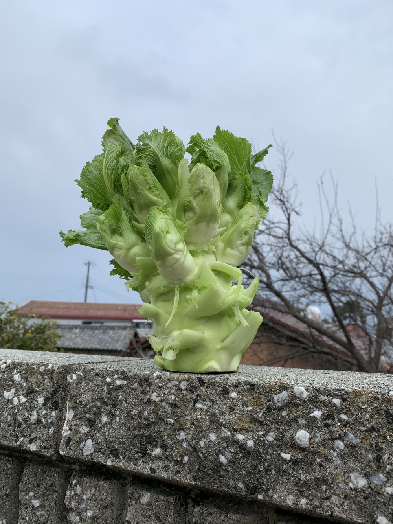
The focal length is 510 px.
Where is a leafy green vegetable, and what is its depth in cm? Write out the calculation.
Position in the image: (180, 238)
Endpoints: (150, 133), (219, 370)
Span in the image = sqrt((219 - 150)**2 + (370 - 133)**2) = 247 px
Actual span ~ 31.2 cm
Depth = focal length * actual span / span in the image = 510 * 31.2 / 247 = 64.4 cm
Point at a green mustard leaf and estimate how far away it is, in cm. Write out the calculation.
Position in the image: (235, 150)
Endpoints: (218, 125), (249, 174)
Span in the image = sqrt((249 - 218)**2 + (174 - 125)**2) = 58 px
Actual span ~ 7.4 cm
Depth = focal length * actual span / span in the image = 510 * 7.4 / 58 = 65.1 cm
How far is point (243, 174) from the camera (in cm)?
66.3
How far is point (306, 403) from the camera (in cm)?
60.9
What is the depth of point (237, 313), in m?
0.64
